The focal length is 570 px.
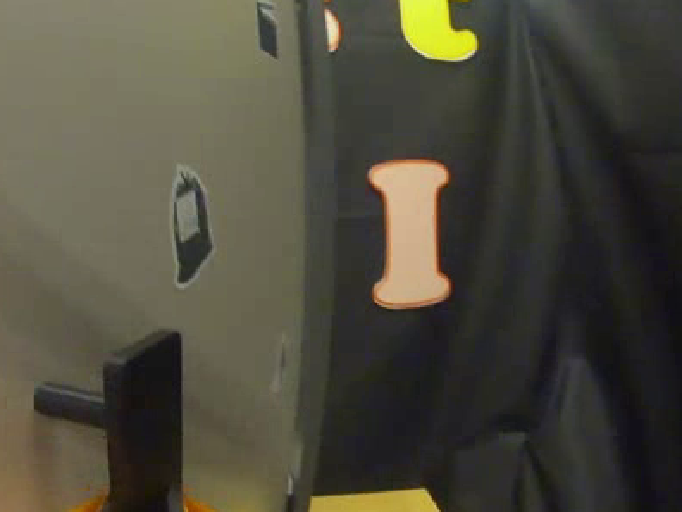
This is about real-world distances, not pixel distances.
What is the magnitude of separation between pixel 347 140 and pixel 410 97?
18.5 cm

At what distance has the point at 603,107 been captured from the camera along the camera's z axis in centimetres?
93.7

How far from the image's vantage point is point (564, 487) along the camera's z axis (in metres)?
0.994

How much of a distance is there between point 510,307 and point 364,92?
583mm

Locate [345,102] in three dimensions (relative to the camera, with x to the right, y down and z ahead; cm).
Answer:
(2.3, -34.1, 106.5)

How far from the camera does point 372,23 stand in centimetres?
108.9

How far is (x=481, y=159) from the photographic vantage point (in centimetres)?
114.8

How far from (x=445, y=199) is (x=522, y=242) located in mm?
203

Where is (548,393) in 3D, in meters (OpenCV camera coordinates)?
(0.475, 0.321, 1.121)

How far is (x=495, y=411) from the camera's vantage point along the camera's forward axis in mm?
1150

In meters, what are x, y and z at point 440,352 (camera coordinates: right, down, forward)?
(0.218, 0.224, 1.147)

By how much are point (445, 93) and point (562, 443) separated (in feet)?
2.770

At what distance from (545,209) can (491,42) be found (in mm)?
433

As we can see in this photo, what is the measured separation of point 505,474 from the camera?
44.37 inches

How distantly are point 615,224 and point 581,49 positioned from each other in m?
0.388

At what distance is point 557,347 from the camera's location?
1.130 metres

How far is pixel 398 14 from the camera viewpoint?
110.7 cm

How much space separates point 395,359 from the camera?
1114 mm
